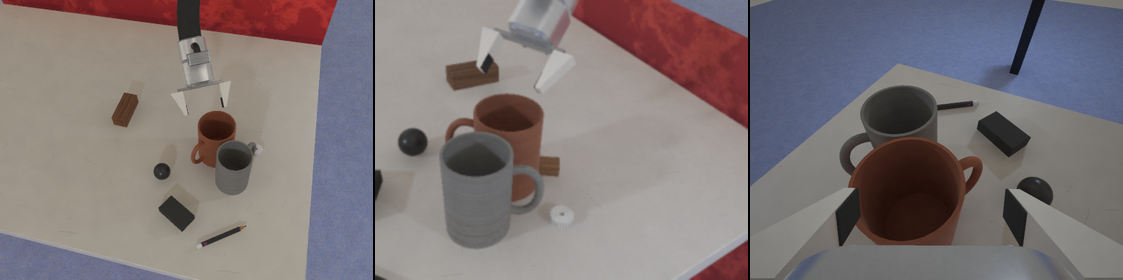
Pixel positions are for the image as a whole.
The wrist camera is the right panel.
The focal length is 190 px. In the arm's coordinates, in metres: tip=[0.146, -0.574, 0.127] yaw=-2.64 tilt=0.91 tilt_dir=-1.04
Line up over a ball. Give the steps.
Ball: pixel (1036, 189)
Where the gripper would land if lowered vertically: (935, 249)
Offset right in the picture: about 0.113 m
Offset up in the picture: about 0.053 m
Picture right, in the arm's axes = (cos(yaw), sin(yaw)) = (cos(-2.64), sin(-2.64)) = (-0.877, -0.481)
Picture up, in the arm's axes = (-sin(yaw), cos(yaw)) = (0.481, -0.877)
Move = offset right * picture right + offset up * picture up = 0.113 * (-0.877, -0.481) + 0.053 * (0.481, -0.877) = (-0.074, -0.101) m
Target = tip + move = (0.146, -0.574) + (-0.074, -0.101) = (0.072, -0.675) m
Length of the move = sqrt((-0.074)^2 + (-0.101)^2) = 0.125 m
Lined up before moving (within 0.02 m)? 0.125 >= 0.02, so no
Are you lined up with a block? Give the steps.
Block: pixel (1003, 133)
Where the gripper would land if lowered vertically: (935, 249)
Offset right in the picture: about 0.102 m
Offset up in the picture: about 0.151 m
Picture right, in the arm's axes = (cos(yaw), sin(yaw)) = (cos(-2.64), sin(-2.64)) = (-0.877, -0.481)
Picture up, in the arm's axes = (-sin(yaw), cos(yaw)) = (0.481, -0.877)
Move = offset right * picture right + offset up * picture up = 0.102 * (-0.877, -0.481) + 0.151 * (0.481, -0.877) = (-0.017, -0.181) m
Target = tip + move = (0.146, -0.574) + (-0.017, -0.181) = (0.129, -0.755) m
Length of the move = sqrt((-0.017)^2 + (-0.181)^2) = 0.182 m
Lined up (within 0.02 m)? 0.182 >= 0.02, so no
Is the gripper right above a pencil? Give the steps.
Pencil: pixel (957, 105)
Where the gripper would land if lowered vertically: (935, 249)
Offset right in the picture: about 0.041 m
Offset up in the picture: about 0.232 m
Picture right, in the arm's axes = (cos(yaw), sin(yaw)) = (cos(-2.64), sin(-2.64)) = (-0.877, -0.481)
Picture up, in the arm's axes = (-sin(yaw), cos(yaw)) = (0.481, -0.877)
Move = offset right * picture right + offset up * picture up = 0.041 * (-0.877, -0.481) + 0.232 * (0.481, -0.877) = (0.076, -0.223) m
Target = tip + move = (0.146, -0.574) + (0.076, -0.223) = (0.222, -0.797) m
Length of the move = sqrt(0.076^2 + (-0.223)^2) = 0.236 m
Lined up (within 0.02 m)? 0.236 >= 0.02, so no
